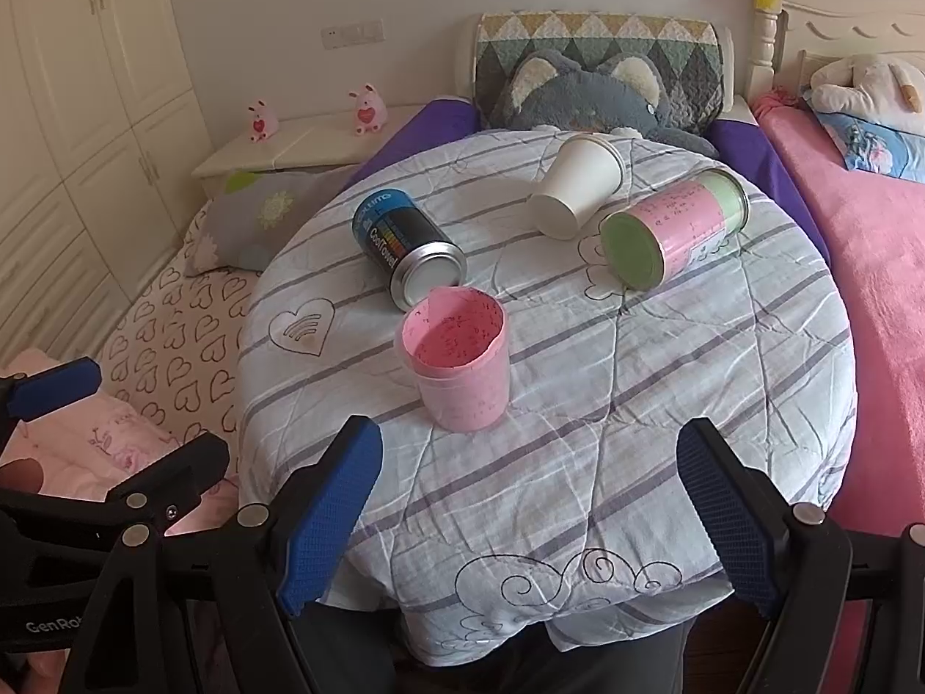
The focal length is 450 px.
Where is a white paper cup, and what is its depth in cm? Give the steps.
Position in the image: (580, 186)
Opposite edges: (549, 169), (603, 205)
Span in pixels = √((603 − 549)² + (205 − 169)²) = 65 px
Actual span ≈ 6.1 cm
Distance from the camera = focal length × actual span ÷ span in pixels = 450 × 6.1 ÷ 65 = 42.2 cm
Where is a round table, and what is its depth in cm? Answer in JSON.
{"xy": [609, 427], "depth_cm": 27.3}
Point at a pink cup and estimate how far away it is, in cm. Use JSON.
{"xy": [459, 363], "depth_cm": 25.3}
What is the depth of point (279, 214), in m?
1.09
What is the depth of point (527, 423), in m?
0.28
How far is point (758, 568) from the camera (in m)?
0.07
